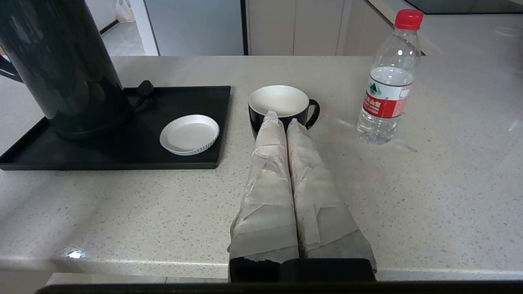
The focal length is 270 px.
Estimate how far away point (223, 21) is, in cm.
177.5
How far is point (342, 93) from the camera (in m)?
0.565
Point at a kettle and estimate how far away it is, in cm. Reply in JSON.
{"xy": [51, 44], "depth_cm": 37.5}
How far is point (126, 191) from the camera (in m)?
0.387
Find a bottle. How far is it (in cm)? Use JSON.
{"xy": [396, 59], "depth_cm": 35.7}
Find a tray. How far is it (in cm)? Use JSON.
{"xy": [128, 149], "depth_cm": 44.5}
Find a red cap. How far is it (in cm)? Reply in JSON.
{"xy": [409, 17], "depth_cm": 32.5}
